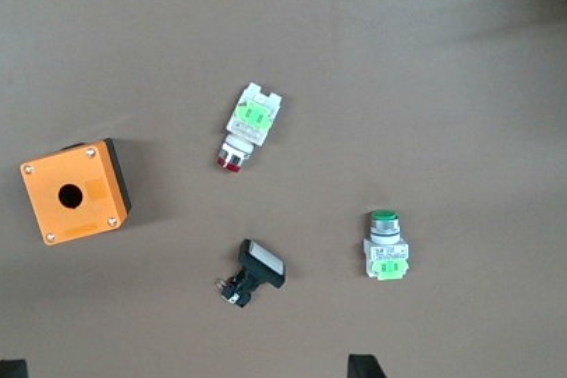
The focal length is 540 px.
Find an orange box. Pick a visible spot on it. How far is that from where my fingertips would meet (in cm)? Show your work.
Where the fingertips would meet: pixel (192, 369), depth ≈ 16.4 cm
Orange box: pixel (77, 193), depth ≈ 48.5 cm
Forward = object depth − fingertip depth = 48.5 − 16.4 = 32.1 cm
Right of the fingertips ≈ -12.3 cm
Down from the fingertips ≈ -3.7 cm
Straight-line distance = √(forward² + right² + down²) = √(32.1² + (-12.3)² + (-3.7)²) = 34.6 cm
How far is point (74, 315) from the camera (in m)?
0.56
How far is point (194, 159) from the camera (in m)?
0.53
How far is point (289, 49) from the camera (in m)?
0.52
